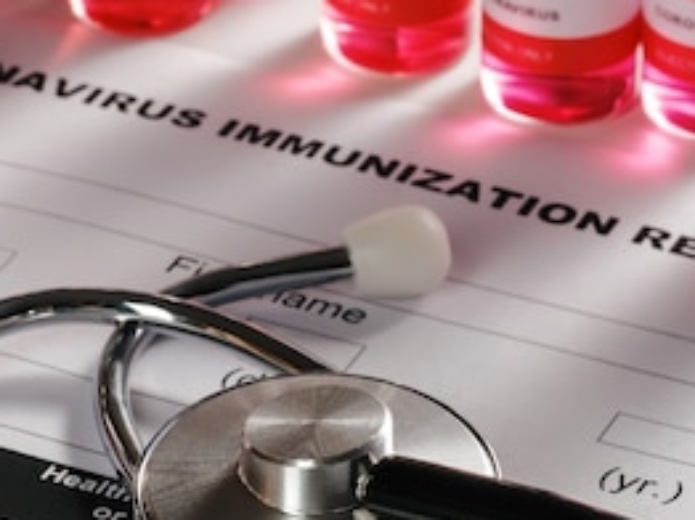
the stethoscope chestpiece distance to camera = 21.8 inches
